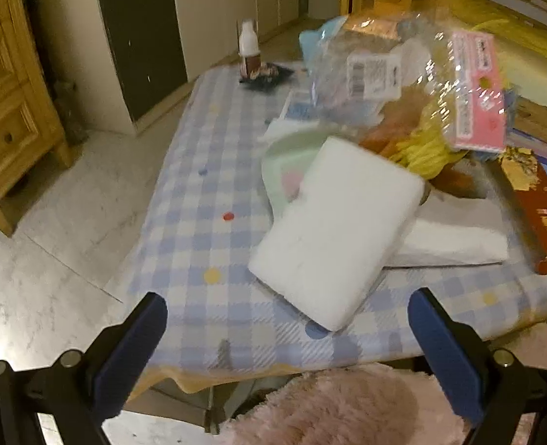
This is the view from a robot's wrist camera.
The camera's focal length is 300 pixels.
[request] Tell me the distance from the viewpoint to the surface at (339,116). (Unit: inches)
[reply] Approx. 8.0 in
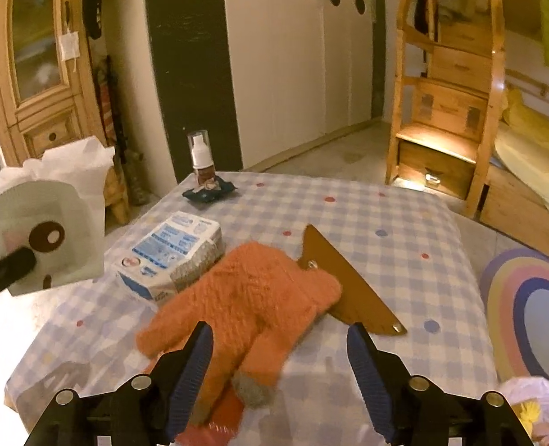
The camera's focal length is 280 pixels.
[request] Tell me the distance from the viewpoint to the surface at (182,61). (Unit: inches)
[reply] Approx. 37.3 in
